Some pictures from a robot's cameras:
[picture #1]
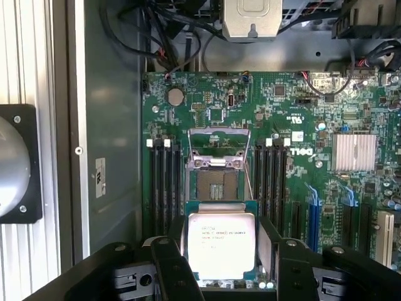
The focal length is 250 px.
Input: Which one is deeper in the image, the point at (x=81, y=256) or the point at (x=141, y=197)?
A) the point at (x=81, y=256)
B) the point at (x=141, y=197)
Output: B) the point at (x=141, y=197)
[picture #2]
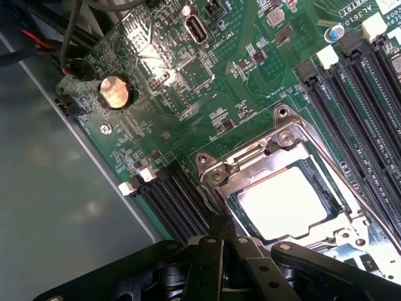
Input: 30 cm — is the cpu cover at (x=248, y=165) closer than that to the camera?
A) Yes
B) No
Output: A) Yes
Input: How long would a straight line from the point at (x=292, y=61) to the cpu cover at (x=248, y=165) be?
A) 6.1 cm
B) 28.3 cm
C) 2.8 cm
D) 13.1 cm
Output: A) 6.1 cm
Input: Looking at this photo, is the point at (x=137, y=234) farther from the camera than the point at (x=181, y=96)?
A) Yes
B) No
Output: A) Yes
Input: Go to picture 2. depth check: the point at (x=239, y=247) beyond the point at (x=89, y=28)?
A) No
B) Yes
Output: A) No
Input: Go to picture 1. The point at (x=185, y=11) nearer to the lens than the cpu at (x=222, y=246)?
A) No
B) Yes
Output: A) No
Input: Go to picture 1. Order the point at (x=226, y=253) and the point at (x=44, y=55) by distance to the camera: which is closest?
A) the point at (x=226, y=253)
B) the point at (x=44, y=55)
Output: A) the point at (x=226, y=253)
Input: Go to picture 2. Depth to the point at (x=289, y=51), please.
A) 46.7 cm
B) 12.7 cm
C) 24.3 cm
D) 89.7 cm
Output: B) 12.7 cm
